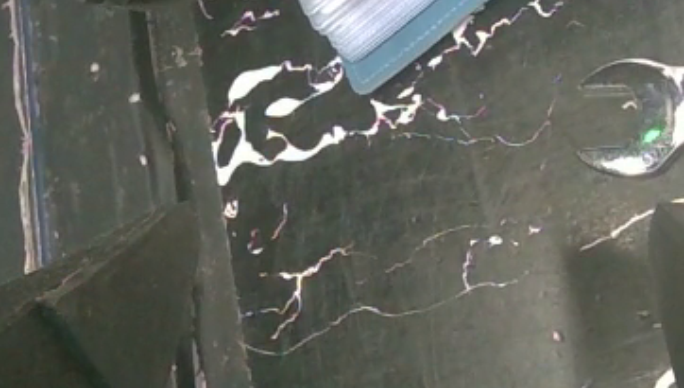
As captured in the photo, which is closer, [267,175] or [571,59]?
[571,59]

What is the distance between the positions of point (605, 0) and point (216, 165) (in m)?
0.158

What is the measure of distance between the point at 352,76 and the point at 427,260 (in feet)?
0.215

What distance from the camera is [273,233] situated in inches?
11.81

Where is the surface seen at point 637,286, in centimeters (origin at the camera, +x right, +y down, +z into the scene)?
(8.4, 2.6, 22.6)

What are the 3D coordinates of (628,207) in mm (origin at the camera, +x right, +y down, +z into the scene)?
(82, 4, 229)

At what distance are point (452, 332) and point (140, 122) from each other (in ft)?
0.537

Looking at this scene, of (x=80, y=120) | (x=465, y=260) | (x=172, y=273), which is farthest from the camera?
(x=80, y=120)

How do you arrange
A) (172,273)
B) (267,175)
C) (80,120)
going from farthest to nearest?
1. (80,120)
2. (267,175)
3. (172,273)

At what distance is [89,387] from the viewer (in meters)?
0.109

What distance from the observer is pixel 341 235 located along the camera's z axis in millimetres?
284

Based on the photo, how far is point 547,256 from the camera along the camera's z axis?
24.2 centimetres

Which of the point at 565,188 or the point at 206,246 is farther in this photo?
the point at 206,246

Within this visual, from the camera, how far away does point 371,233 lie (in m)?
0.277

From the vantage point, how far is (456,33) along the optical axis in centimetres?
26.5

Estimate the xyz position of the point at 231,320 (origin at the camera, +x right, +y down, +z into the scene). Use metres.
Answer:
(-0.039, 0.045, 0.309)

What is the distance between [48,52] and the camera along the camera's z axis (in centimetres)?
38.3

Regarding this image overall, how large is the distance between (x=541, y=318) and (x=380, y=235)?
2.40 inches

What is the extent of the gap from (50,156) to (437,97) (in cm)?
19.2

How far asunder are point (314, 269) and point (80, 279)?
183 millimetres

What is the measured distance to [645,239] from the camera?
0.742ft

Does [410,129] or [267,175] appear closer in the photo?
[410,129]

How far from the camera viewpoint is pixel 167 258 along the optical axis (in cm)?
14.0
